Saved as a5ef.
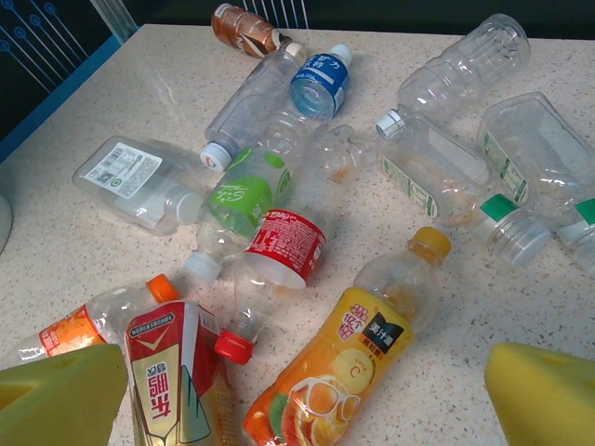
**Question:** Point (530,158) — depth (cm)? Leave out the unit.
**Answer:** 30.0

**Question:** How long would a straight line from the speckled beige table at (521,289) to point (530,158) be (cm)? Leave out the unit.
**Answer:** 10.9

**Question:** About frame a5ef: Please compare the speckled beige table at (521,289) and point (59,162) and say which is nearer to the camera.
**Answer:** speckled beige table at (521,289)

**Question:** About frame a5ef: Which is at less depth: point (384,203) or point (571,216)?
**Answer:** point (571,216)

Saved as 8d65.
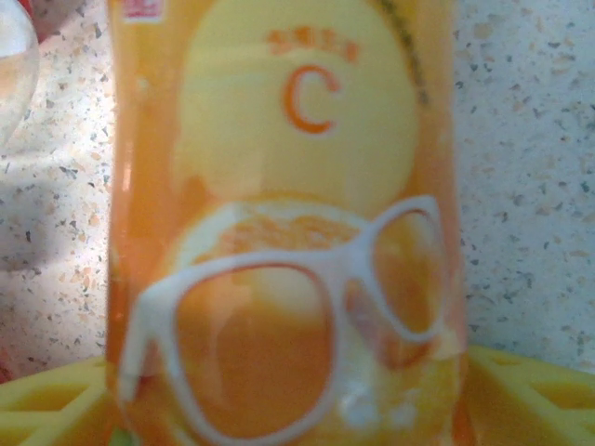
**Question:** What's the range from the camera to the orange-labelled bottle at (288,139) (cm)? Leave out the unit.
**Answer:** 5.7

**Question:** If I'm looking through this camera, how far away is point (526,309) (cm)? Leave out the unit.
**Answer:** 8.9

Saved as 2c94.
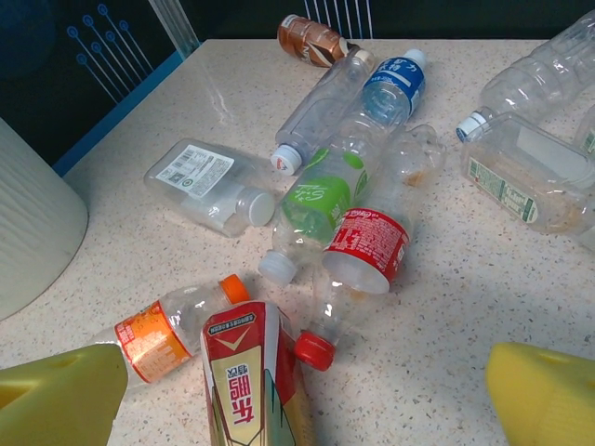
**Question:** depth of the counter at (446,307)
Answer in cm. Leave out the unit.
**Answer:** 29.7

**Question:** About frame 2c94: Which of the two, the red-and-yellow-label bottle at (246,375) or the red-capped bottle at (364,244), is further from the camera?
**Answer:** red-capped bottle

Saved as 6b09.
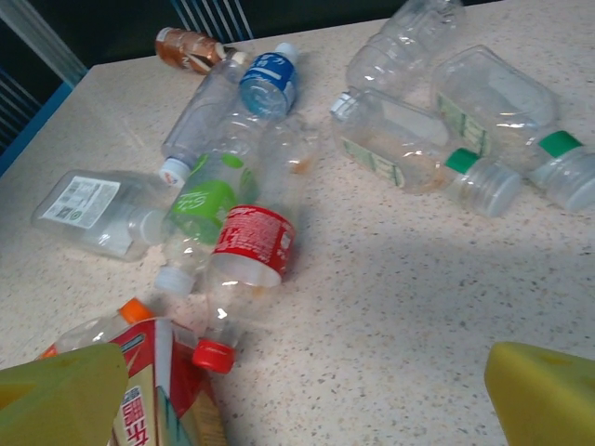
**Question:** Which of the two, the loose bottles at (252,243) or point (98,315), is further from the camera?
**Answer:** point (98,315)

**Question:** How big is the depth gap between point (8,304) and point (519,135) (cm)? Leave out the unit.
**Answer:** 14.8

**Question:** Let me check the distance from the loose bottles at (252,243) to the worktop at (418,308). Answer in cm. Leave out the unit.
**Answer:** 13.6

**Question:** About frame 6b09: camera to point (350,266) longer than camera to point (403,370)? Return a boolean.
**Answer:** true

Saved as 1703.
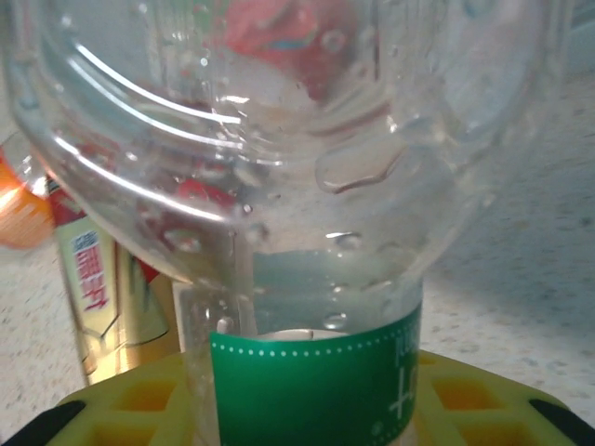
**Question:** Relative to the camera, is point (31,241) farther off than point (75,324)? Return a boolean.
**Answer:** true

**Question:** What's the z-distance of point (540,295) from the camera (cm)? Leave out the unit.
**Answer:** 16.6

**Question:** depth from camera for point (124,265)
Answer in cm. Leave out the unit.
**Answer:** 16.6

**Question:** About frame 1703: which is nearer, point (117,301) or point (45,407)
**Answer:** point (117,301)

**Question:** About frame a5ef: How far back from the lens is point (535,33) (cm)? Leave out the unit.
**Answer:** 45.8

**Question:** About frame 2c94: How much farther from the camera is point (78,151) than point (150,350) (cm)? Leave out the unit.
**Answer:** 35.3

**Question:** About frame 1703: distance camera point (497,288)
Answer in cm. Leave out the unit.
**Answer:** 17.2

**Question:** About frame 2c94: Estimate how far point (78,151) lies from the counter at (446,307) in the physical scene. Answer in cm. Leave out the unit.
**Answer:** 65.8

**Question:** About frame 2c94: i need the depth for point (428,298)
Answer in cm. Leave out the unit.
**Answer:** 30.5

